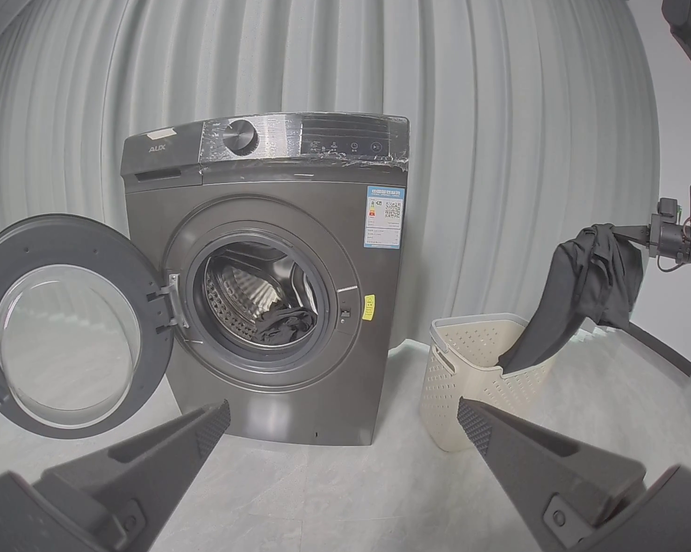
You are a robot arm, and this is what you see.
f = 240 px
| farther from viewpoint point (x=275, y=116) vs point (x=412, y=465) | point (x=412, y=465) |
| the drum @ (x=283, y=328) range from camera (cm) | 65 |
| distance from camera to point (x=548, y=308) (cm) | 41 |
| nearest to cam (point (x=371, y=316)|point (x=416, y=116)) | point (x=371, y=316) |
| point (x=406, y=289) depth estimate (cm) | 105 |
